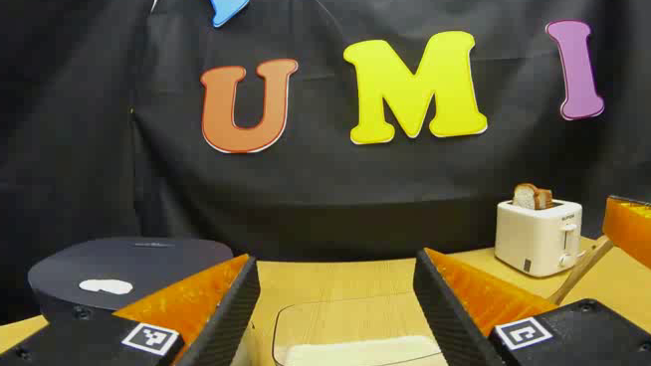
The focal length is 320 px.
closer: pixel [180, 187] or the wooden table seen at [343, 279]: wooden table seen at [343, 279]
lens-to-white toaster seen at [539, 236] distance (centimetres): 49
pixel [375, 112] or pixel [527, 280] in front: pixel [527, 280]
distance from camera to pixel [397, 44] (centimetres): 70
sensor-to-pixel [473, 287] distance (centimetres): 11
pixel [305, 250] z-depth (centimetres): 81
